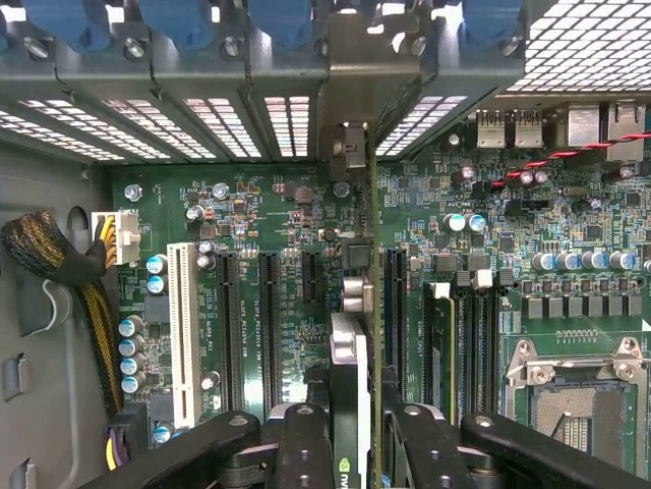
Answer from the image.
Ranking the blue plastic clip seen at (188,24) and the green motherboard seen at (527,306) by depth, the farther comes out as the green motherboard.
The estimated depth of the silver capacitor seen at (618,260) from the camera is 7.8 inches.
